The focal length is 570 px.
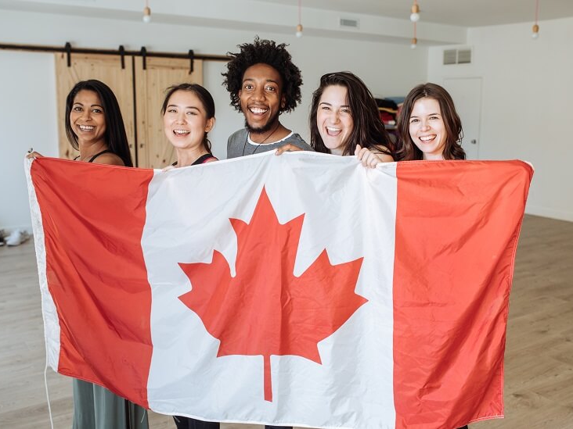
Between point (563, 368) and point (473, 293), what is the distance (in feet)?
6.10

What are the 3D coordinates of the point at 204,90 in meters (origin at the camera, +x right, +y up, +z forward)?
(-0.30, 0.46, 2.10)

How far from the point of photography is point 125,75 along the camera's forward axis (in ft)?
22.4

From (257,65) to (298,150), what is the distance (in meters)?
0.64

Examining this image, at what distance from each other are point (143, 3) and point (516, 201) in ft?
18.0

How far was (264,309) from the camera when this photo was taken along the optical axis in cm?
183

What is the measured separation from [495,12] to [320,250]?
6.78 metres

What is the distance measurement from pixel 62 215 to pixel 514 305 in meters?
3.42

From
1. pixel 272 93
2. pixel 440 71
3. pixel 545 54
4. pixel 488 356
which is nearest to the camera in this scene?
pixel 488 356

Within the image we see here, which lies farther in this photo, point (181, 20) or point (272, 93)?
point (181, 20)

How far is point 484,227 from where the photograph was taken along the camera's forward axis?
174 centimetres

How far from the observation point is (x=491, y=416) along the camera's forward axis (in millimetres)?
1782

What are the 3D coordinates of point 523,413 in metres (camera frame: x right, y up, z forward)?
(1.14, -0.96, 2.70)

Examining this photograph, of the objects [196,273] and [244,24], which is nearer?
[196,273]

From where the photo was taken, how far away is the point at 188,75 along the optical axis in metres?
7.28

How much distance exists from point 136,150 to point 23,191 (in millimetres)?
1364

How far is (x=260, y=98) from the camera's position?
89.6 inches

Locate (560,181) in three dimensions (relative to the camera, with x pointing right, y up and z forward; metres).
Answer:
(3.77, 0.45, 7.73)

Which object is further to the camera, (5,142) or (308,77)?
(308,77)

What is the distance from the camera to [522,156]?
8291 mm

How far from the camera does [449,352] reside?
5.77 feet

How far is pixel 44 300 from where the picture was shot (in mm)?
2040

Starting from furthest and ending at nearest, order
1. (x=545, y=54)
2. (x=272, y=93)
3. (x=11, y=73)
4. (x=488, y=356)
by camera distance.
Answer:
(x=545, y=54) → (x=11, y=73) → (x=272, y=93) → (x=488, y=356)
